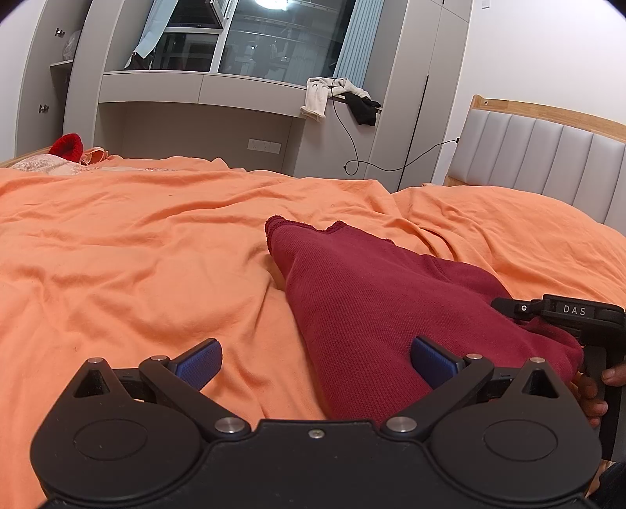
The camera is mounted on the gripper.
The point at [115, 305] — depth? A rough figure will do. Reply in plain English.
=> Approximately 171 millimetres.
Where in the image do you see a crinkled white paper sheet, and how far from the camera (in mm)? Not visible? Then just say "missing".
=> missing
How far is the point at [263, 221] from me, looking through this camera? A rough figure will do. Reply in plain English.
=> Approximately 391 millimetres.
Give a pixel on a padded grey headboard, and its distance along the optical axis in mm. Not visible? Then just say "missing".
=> [547, 156], 855 millimetres
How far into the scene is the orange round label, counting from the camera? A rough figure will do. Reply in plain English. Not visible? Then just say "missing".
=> missing
